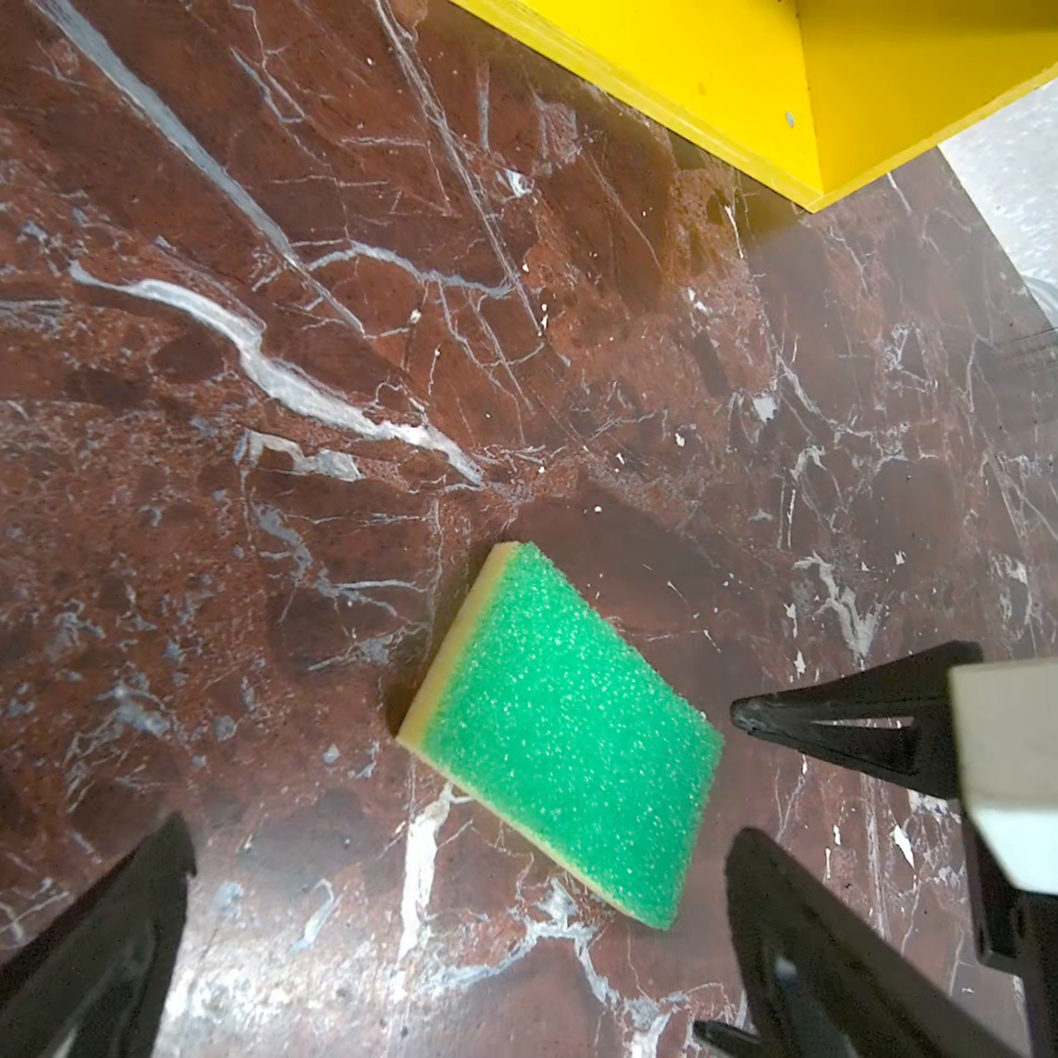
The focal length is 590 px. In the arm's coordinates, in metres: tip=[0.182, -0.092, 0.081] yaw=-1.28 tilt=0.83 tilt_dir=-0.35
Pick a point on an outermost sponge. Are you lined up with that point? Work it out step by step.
Outermost sponge: pixel (549, 721)
Spot straight below the gripper: (288, 777)
Error right in the picture ≈ 0.073 m
Error up in the picture ≈ 0.010 m
Picture right, in the arm's axes = (cos(yaw), sin(yaw)) = (cos(-1.28), sin(-1.28)) = (0.287, -0.958)
Picture up, in the arm's axes = (-sin(yaw), cos(yaw)) = (0.958, 0.287)
Move = error right · picture right + error up · picture up = 0.073 · (0.287, -0.958) + 0.010 · (0.958, 0.287) = (0.031, -0.067) m
Target = tip + move = (0.182, -0.092) + (0.031, -0.067) = (0.213, -0.159) m
Length of the move = √(0.031² + (-0.067)²) = 0.074 m
Lined up (within 0.02 m)? 0.074 ≥ 0.02, so no
